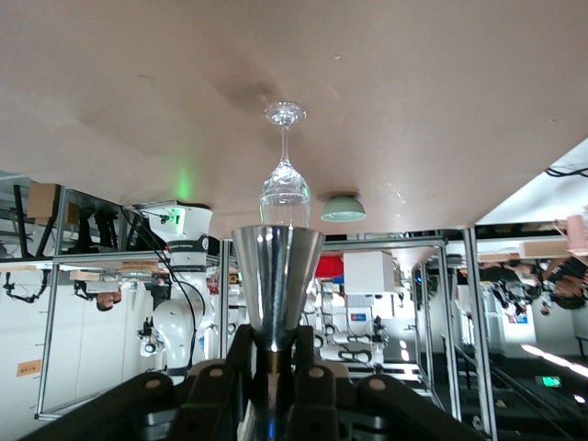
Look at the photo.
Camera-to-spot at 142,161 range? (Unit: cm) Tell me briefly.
Looks like 75.3 cm.

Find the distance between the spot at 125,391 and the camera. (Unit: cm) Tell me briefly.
Estimated at 10.6 cm.

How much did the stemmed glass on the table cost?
Can't tell from the photo.

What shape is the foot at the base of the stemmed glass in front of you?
Round

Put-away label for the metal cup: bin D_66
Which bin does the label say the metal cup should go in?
The label says it should go in bin D_66.

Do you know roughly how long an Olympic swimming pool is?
An Olympic swimming pool is 50 metres long.

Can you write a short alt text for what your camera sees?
A gripper holds a shiny metal cup near a stemmed glass and a small green object on a table, with robot arms and metal frames in the background.

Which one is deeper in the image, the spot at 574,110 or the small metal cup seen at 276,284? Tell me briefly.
That's the spot at 574,110.

